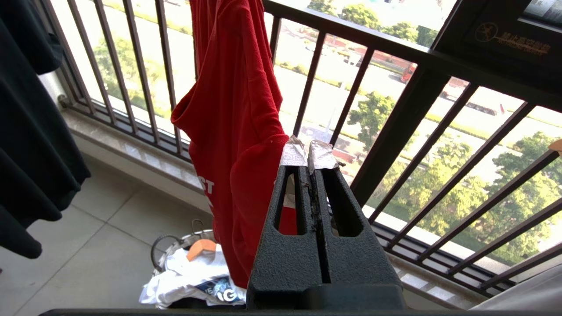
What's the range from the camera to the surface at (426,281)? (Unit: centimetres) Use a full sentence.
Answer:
Measured from the camera, the surface at (426,281) is 105.7 centimetres away.
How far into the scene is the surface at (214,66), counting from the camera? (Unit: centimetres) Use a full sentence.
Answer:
The range from the camera to the surface at (214,66) is 21.2 centimetres.
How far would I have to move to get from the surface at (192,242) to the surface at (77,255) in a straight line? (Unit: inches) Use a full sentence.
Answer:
Between the surface at (192,242) and the surface at (77,255), the distance is 29.5 inches.
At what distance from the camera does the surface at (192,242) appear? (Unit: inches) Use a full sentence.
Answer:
The surface at (192,242) is at a depth of 38.9 inches.
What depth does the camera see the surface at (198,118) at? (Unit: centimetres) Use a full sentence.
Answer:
From where the picture was taken, the surface at (198,118) is about 24.0 centimetres away.
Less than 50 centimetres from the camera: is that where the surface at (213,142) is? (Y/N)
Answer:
Y.
